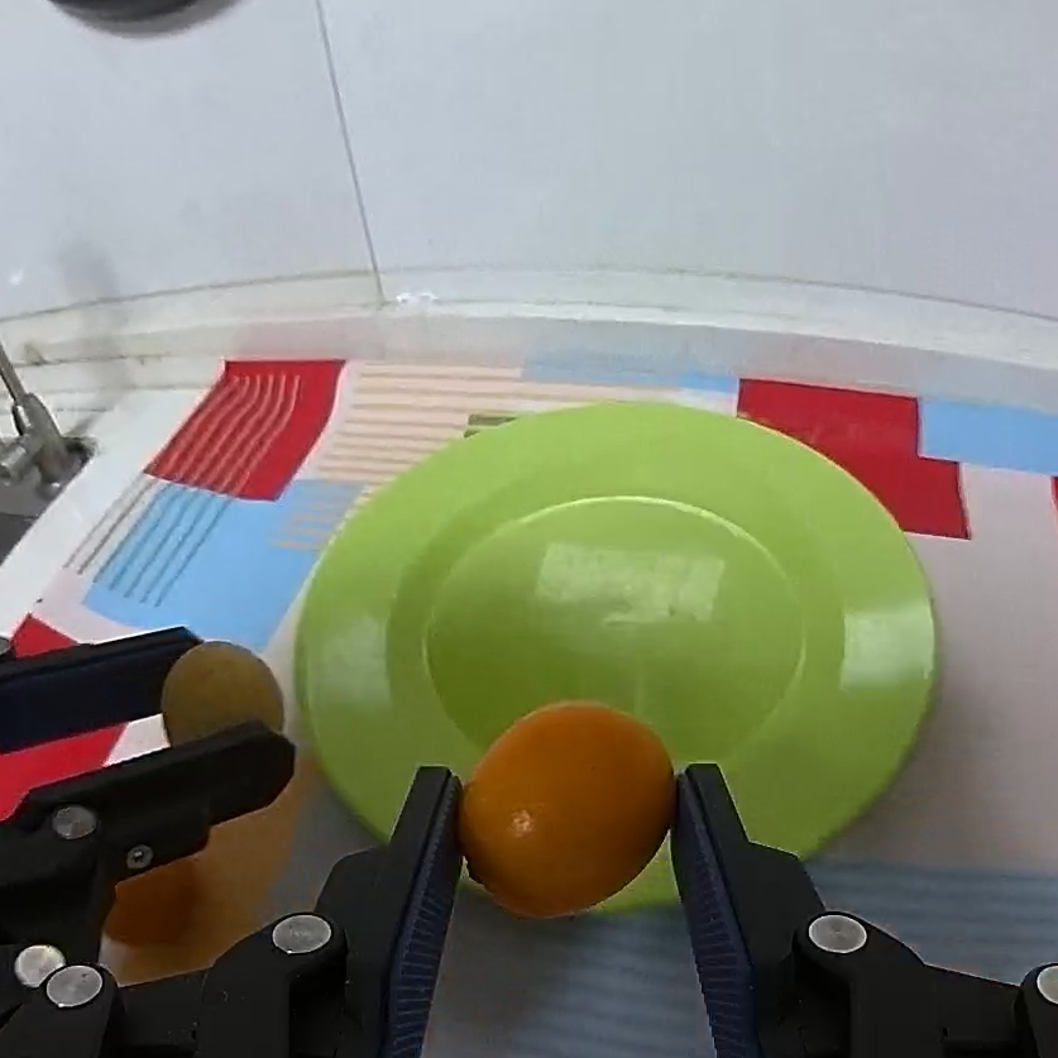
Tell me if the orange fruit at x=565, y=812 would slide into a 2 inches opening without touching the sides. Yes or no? Yes
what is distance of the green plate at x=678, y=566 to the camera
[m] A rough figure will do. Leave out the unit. 0.28
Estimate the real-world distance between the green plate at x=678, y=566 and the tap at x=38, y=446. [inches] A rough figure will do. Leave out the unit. 15
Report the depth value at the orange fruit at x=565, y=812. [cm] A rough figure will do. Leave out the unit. 10
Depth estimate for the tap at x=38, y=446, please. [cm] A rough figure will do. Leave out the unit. 39
